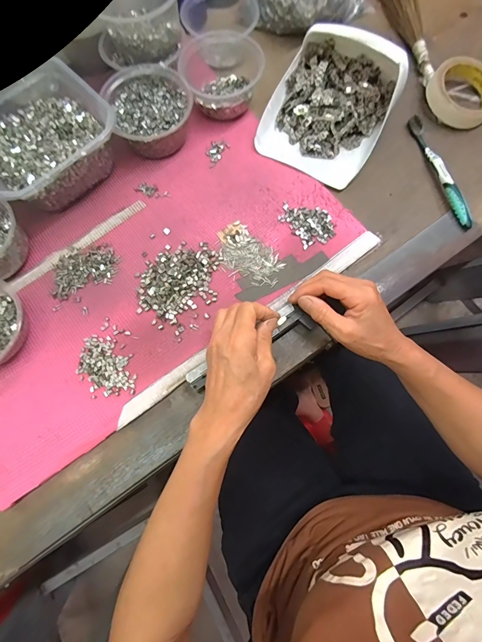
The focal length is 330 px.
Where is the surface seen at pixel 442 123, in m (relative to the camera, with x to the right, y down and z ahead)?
(0.289, -0.283, 0.466)

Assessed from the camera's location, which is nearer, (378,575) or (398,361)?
(378,575)

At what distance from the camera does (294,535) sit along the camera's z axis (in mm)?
412

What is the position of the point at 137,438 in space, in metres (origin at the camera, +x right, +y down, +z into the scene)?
(-0.117, 0.133, 0.367)

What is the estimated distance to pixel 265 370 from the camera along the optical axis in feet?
1.03

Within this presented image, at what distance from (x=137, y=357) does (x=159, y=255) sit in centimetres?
13.3

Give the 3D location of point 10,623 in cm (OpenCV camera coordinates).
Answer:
(-46.5, 61.1, 65.5)

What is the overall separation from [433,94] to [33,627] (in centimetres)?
125.2

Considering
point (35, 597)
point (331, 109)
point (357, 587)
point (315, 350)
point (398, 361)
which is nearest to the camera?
point (357, 587)

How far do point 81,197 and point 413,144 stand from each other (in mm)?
472

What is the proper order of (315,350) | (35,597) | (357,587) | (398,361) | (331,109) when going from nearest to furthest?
1. (357,587)
2. (398,361)
3. (315,350)
4. (331,109)
5. (35,597)

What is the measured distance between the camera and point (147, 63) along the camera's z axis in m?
0.44

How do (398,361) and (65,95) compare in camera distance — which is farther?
(65,95)

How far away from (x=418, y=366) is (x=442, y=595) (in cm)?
18.9

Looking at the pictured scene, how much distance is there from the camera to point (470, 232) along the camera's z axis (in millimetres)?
415

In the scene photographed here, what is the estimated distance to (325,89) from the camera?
1.441 feet

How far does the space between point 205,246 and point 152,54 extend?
0.867 ft

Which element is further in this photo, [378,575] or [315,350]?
[315,350]

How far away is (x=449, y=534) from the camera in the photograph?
0.894ft

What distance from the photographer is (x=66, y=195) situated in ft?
1.38

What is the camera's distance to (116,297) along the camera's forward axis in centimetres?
40.4

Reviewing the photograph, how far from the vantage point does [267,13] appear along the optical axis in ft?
1.67

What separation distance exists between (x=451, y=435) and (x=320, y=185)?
0.34 m
